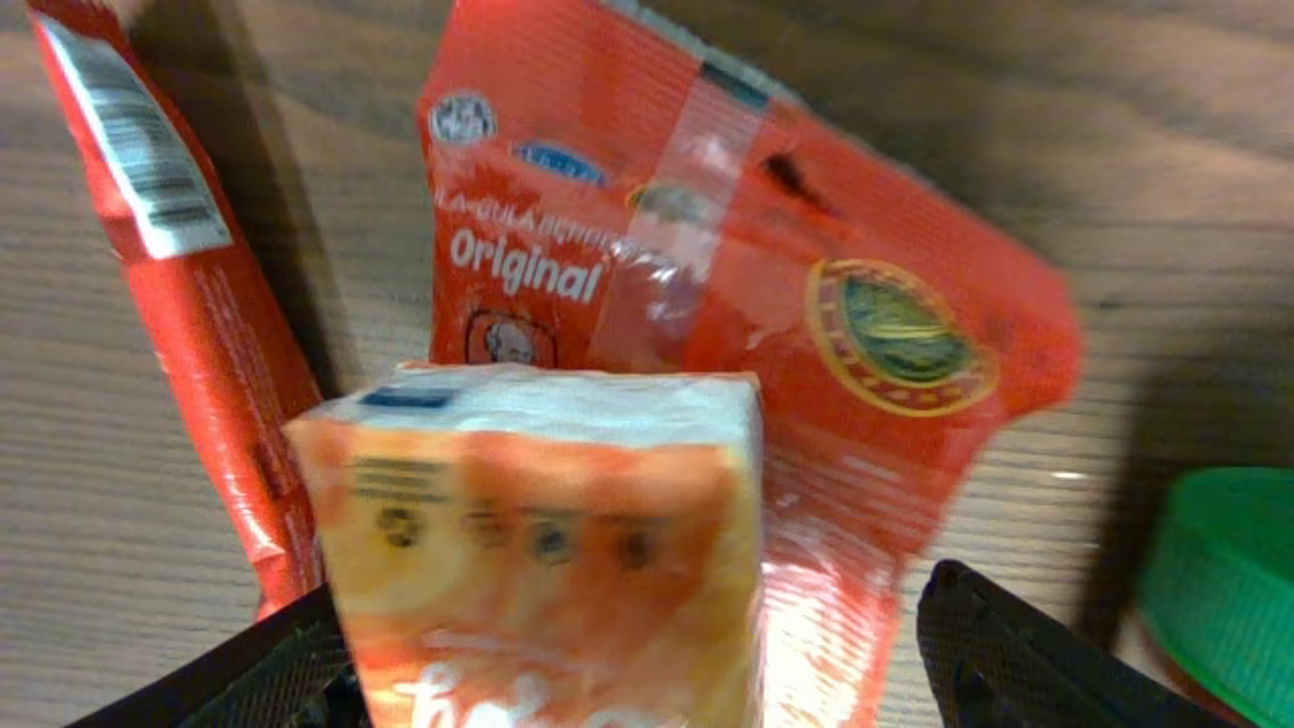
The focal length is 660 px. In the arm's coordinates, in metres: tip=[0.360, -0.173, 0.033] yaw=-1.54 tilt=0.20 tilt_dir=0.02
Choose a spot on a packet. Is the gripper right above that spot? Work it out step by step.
Packet: at (231, 356)
Going straight down, the gripper lands at: (646, 479)
Gap right in the image ~ -0.068 m
Gap up in the image ~ 0.030 m
Image right, in the arm's axes = (cos(yaw), sin(yaw)) = (cos(-1.54), sin(-1.54)) = (0.031, -1.000)
Image up, in the arm's axes = (-sin(yaw), cos(yaw)) = (1.000, 0.031)
Move = gap right * image right + gap up * image up = -0.068 * (0.031, -1.000) + 0.030 * (1.000, 0.031) = (0.028, 0.069) m
New position = tip + move = (0.360, -0.173) + (0.028, 0.069) = (0.388, -0.104) m
Distance to move = sqrt(0.028**2 + 0.069**2) = 0.074 m
Lined up (within 0.02 m)? 0.074 >= 0.02, so no
